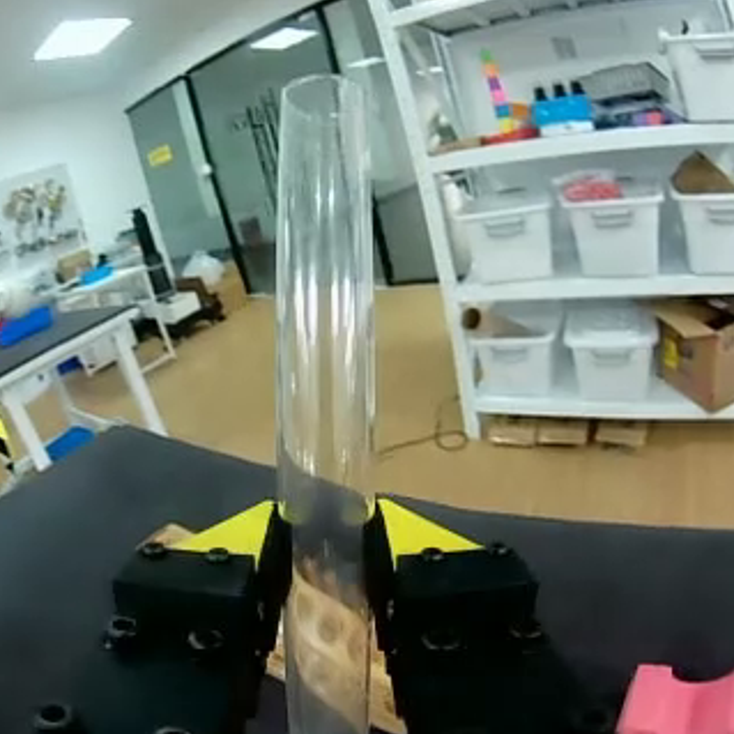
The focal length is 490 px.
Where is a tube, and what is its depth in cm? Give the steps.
Position in the image: (325, 274)
Endpoints: (279, 454), (371, 454)
Apparent span = 371 - 279 = 92 px
Actual span ~ 1.9 cm
Depth = focal length * actual span / apparent span = 490 * 1.9 / 92 = 10.1 cm
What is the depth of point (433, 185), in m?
1.42
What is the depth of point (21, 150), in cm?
365.0
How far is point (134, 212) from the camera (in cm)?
370.0
